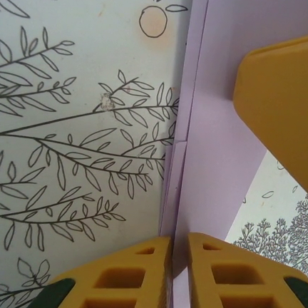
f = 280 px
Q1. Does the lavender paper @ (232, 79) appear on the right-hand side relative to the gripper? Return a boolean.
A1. True

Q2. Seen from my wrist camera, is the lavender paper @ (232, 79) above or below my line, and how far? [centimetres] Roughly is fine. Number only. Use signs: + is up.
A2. 5

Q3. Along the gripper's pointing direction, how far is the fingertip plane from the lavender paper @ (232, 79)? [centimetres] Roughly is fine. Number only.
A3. 2

